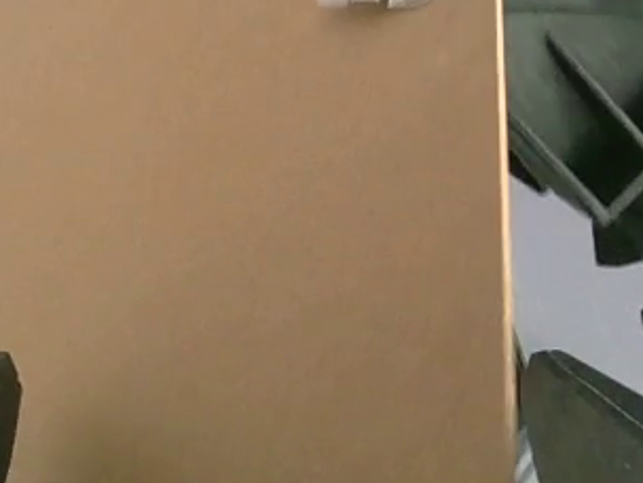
Depth of the spot at column 369, row 172 from the viewer? In meters, please.
0.150 meters
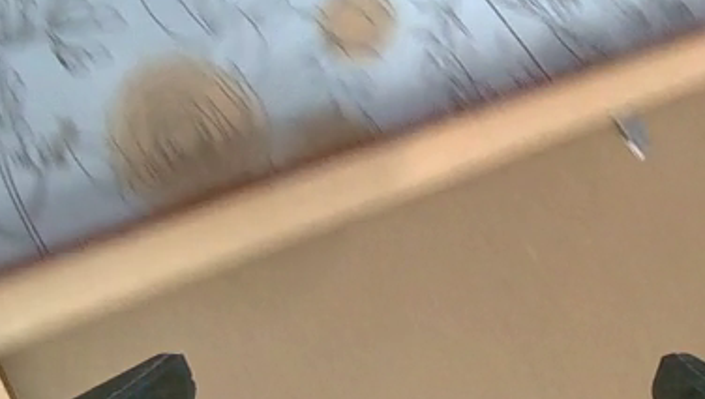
Depth of the spot at column 662, row 105 from the viewer? In meters, please.
0.255 meters
